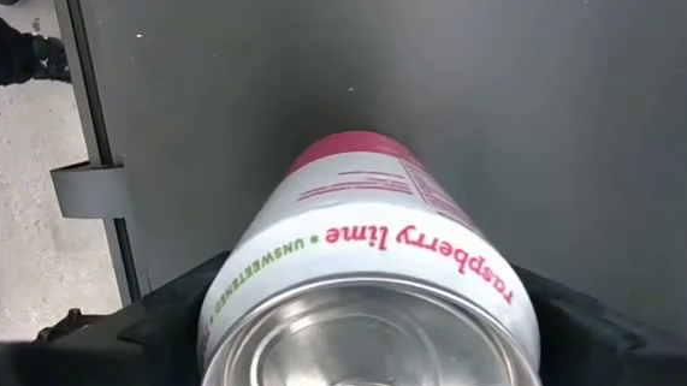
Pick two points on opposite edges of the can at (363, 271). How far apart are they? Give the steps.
True span ≈ 5.4 cm
Opposite edges: (220, 271), (513, 271)
Span in the image = 513 - 220 = 293 px
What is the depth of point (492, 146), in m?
0.168
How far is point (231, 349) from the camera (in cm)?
6.7
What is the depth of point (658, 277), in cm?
17.5
